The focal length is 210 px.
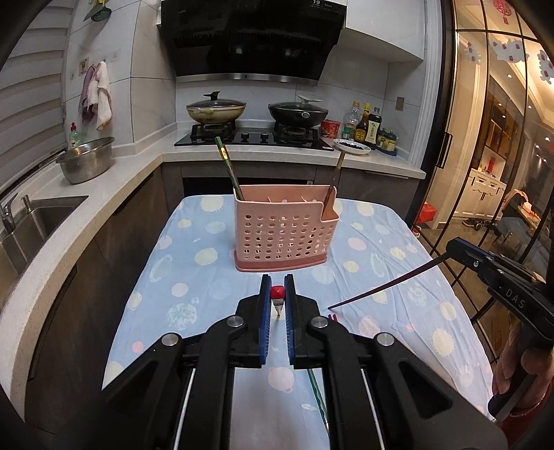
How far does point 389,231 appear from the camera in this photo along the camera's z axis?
555 mm

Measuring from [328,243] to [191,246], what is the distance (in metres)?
0.282

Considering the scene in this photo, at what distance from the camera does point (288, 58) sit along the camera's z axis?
3.120 feet

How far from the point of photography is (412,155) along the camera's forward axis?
3.353ft

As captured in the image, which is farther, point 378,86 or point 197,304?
point 378,86

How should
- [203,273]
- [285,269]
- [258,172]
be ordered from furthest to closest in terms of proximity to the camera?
[258,172] > [285,269] > [203,273]

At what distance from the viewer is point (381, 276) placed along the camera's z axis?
40.5cm

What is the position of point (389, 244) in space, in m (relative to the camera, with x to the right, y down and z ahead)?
(0.291, 0.051, 0.500)

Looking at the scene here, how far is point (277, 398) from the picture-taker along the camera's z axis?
0.205 meters

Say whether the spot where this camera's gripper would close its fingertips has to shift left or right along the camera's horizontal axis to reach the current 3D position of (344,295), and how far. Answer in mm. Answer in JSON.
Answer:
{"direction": "right", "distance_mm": 123}

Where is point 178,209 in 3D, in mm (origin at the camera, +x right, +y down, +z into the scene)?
(-264, -40, 525)

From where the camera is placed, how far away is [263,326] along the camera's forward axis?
78 millimetres

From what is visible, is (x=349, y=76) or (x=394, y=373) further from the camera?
(x=349, y=76)

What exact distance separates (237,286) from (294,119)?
87.1cm

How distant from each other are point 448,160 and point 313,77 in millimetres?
1666

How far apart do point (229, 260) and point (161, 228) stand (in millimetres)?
631

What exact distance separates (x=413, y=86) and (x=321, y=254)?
1.255 m

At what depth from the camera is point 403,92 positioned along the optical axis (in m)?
1.002

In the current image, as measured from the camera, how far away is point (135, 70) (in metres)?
0.570

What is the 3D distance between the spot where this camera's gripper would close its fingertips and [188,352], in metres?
0.076

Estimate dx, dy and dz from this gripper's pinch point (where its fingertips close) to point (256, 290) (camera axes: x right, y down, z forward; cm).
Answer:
(-3.6, 8.0, 22.3)

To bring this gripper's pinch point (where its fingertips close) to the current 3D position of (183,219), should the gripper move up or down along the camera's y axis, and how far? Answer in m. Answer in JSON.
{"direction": "up", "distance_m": 0.047}

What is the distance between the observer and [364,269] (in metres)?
0.418

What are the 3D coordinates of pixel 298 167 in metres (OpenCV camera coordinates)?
(0.092, -0.247, 0.897)

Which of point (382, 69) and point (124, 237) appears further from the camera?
point (382, 69)

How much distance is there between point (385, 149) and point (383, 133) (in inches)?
4.70

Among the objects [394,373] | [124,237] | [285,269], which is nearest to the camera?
[394,373]
